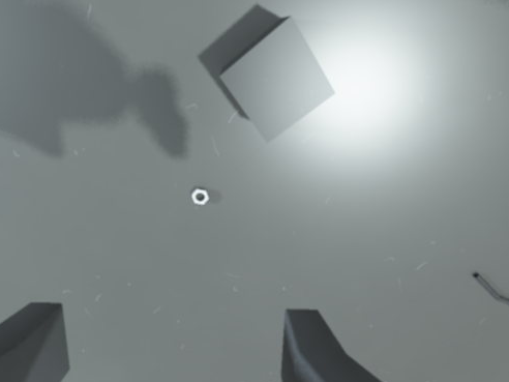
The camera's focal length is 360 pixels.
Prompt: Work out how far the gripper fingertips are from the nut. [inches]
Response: Roughly 5.9 inches.

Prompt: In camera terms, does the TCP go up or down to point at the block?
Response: Up.

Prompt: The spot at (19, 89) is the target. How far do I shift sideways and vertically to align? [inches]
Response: 4.4 inches left; 3.4 inches up.

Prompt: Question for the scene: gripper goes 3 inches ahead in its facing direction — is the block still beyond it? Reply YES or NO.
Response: YES.

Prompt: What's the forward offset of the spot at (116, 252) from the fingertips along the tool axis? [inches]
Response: Roughly 6.4 inches.

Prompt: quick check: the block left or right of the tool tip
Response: Right.

